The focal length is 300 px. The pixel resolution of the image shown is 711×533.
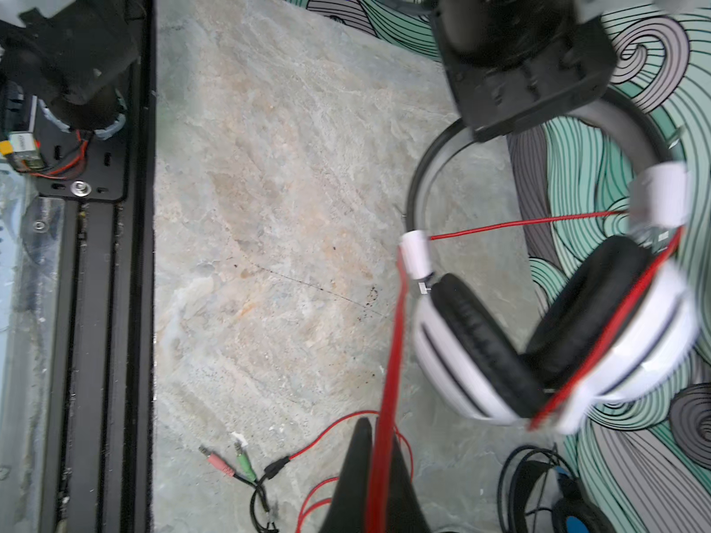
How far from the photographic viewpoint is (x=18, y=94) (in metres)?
0.34

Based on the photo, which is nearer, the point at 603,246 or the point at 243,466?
the point at 603,246

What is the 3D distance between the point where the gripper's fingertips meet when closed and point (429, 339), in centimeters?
10.3

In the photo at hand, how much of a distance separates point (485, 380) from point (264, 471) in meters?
0.32

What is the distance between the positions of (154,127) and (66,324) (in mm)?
231

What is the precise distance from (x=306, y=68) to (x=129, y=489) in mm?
571

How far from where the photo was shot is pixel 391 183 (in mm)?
538

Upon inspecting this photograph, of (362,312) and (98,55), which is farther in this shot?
(362,312)

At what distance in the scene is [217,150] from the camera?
1.365ft

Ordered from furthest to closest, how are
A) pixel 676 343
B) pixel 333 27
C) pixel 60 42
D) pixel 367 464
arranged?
pixel 333 27, pixel 60 42, pixel 676 343, pixel 367 464

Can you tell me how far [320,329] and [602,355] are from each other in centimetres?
33.5

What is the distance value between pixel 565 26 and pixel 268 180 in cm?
38.0

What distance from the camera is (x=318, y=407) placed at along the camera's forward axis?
41.3 cm

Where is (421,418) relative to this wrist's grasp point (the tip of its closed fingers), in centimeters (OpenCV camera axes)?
(10.3, 17.8, 38.3)

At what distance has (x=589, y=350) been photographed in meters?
0.16

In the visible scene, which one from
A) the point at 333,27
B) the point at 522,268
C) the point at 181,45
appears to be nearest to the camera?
the point at 181,45

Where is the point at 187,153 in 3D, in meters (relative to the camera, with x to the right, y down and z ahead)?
(-0.216, -0.138, 0.400)

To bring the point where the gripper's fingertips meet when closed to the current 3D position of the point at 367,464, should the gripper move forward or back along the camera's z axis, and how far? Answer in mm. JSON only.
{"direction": "back", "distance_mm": 19}

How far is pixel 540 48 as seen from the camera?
0.13 metres

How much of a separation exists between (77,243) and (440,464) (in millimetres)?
555

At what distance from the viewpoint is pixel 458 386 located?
177 mm

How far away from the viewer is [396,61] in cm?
59.8

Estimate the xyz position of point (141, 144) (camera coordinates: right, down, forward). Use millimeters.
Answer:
(-261, -141, 382)

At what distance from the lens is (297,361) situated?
411 millimetres

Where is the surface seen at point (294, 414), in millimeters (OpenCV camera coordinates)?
(-78, 180, 398)

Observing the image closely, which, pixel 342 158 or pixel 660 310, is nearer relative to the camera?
pixel 660 310

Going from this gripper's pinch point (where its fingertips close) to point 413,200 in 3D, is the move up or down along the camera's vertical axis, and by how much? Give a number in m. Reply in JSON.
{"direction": "up", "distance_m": 0.095}
